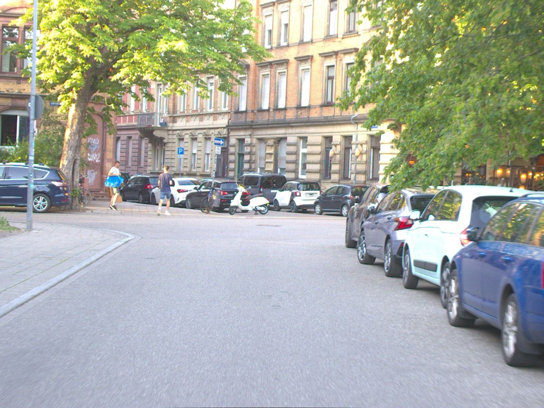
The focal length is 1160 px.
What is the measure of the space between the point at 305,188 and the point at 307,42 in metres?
11.1

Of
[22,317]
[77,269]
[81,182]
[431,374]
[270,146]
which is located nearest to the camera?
[431,374]

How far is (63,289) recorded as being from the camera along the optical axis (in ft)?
51.0

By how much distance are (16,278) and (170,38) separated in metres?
28.3

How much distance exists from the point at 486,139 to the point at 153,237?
12161 millimetres

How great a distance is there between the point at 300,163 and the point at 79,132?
2366 centimetres

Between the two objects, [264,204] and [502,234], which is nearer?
[502,234]

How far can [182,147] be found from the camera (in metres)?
79.2

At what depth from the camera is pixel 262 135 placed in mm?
68254

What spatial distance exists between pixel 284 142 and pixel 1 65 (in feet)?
64.0

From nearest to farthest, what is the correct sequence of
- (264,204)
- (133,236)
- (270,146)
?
(133,236)
(264,204)
(270,146)

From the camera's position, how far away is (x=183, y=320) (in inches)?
497

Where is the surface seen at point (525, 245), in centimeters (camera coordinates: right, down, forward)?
(226, 37, 1040)

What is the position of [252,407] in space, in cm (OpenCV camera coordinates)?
(-13, 138, 795)

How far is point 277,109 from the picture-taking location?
66.7 m

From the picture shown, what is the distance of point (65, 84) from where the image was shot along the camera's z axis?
4252 cm

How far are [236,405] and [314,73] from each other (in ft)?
184

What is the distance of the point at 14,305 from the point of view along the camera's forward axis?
13.3 metres

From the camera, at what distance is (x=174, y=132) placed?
261 ft

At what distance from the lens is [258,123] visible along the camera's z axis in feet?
225

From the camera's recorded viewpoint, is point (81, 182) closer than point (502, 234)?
No

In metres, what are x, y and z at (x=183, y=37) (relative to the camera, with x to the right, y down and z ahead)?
(-3.00, -5.62, 39.67)

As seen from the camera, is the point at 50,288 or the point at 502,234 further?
the point at 50,288
